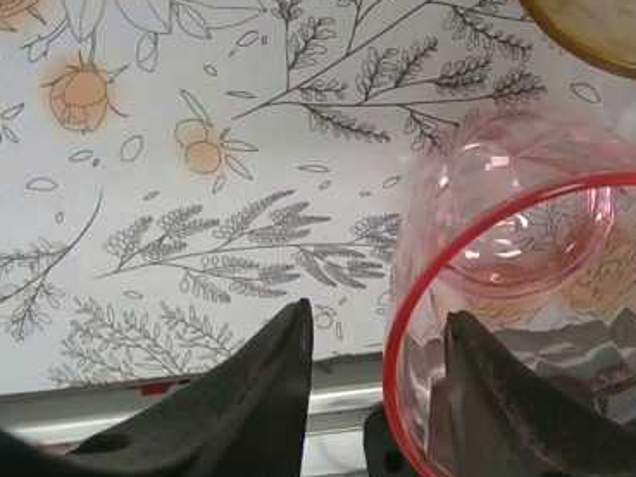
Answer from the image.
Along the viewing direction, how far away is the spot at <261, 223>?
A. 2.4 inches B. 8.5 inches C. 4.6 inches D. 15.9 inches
B.
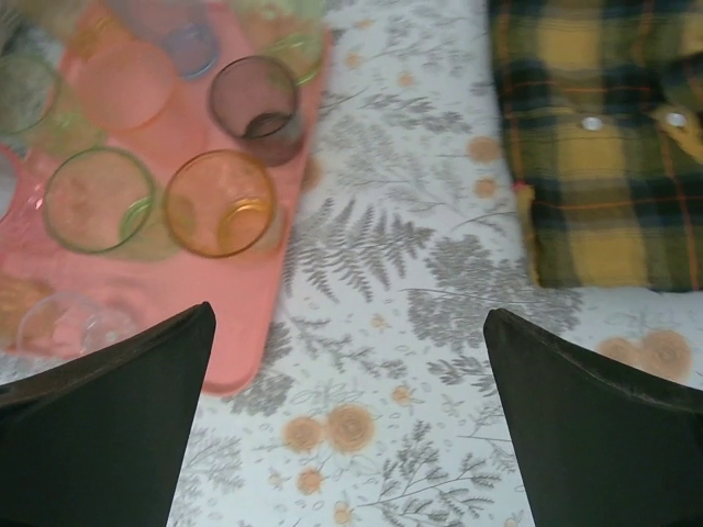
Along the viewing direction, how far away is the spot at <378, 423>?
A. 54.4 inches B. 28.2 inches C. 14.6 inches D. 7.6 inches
C.
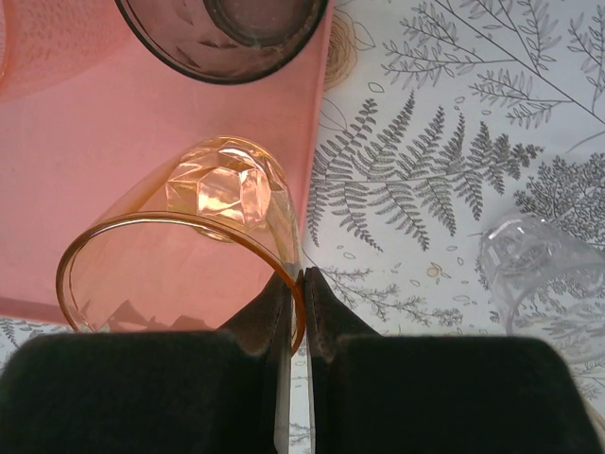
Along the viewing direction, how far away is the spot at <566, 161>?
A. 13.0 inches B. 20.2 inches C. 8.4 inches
C.
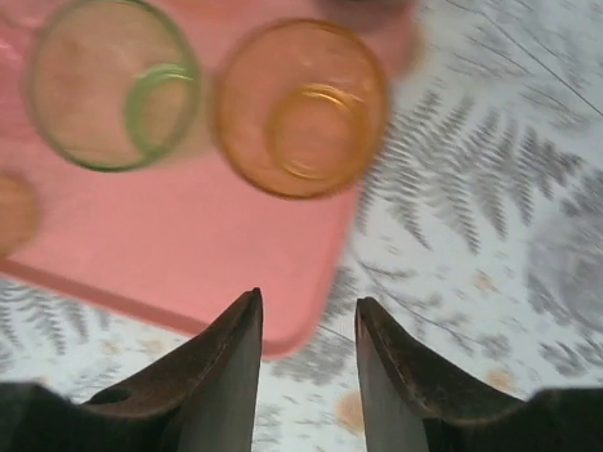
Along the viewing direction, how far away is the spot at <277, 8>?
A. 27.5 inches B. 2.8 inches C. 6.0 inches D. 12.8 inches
D.
